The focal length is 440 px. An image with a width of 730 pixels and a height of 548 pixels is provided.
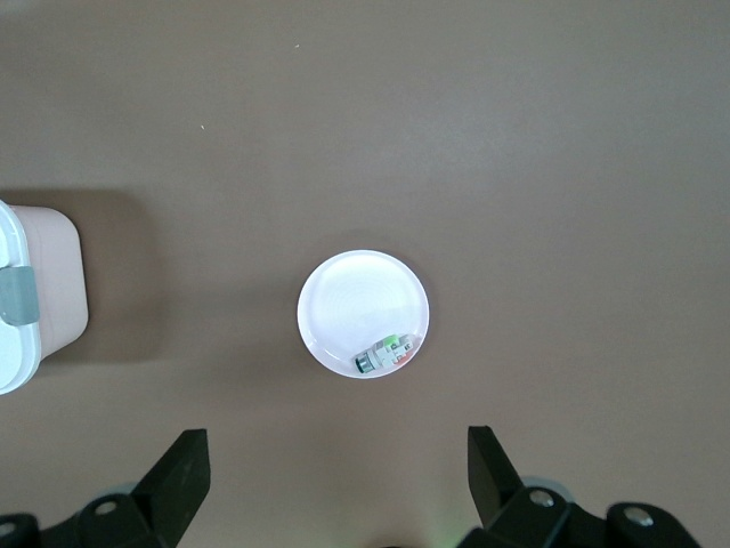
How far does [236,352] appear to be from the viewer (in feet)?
2.134

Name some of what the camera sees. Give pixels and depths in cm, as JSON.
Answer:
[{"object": "green cap", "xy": [364, 364], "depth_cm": 61.8}, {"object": "white lidded box", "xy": [34, 297], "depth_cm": 49.7}, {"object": "pink plate", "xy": [343, 299], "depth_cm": 63.1}]

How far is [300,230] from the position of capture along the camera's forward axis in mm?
621

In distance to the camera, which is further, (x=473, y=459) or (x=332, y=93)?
(x=332, y=93)

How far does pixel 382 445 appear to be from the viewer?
667 mm

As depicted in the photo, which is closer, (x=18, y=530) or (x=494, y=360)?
(x=18, y=530)

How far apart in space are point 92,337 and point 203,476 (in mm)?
616

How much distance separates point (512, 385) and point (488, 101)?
0.402 metres

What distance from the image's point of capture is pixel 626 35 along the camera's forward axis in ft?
1.868

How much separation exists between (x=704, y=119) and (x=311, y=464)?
0.735m

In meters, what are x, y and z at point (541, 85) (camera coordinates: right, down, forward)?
(0.231, -0.253, 0.582)

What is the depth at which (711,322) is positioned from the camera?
624mm

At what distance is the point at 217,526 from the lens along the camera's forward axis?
696mm

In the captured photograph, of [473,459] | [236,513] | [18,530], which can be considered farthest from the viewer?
[236,513]

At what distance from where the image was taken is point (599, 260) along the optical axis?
24.22 inches

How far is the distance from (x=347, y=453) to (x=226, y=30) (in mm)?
624

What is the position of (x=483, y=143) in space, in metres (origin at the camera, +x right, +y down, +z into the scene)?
(0.156, -0.179, 0.596)

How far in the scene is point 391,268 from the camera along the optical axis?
2.038ft
